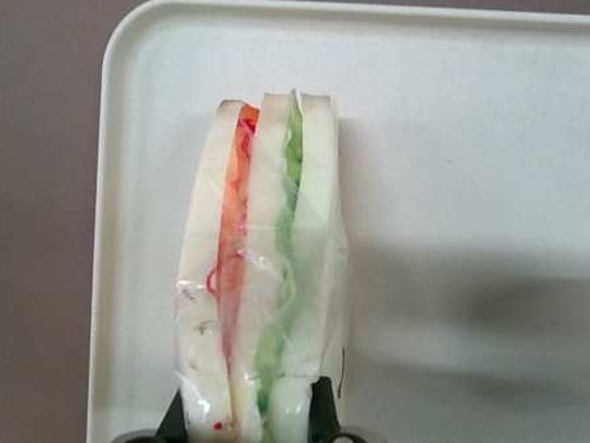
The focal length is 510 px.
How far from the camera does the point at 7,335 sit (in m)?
0.264

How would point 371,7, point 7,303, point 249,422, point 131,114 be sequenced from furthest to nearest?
point 7,303
point 131,114
point 371,7
point 249,422

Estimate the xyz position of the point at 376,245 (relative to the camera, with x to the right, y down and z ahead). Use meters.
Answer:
(0.036, 0.010, 0.225)

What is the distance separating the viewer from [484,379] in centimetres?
22.3

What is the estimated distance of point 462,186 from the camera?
0.711 feet

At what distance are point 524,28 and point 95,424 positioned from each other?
0.268m

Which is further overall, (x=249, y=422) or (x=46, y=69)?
(x=46, y=69)

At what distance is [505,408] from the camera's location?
0.732 ft

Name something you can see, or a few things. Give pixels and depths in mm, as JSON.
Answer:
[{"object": "sandwich", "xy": [259, 276], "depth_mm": 151}, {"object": "tray", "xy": [454, 119], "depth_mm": 215}]

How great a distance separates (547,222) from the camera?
0.213m

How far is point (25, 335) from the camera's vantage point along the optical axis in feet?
0.861

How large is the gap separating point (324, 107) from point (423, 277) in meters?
0.088

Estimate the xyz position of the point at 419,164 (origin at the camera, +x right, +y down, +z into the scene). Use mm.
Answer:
(54, -25, 219)

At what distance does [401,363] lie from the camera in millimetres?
228

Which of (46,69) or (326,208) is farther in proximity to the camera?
(46,69)

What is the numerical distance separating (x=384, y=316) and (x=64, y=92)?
7.33 inches

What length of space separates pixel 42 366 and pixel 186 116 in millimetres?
152

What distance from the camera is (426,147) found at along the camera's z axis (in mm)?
217
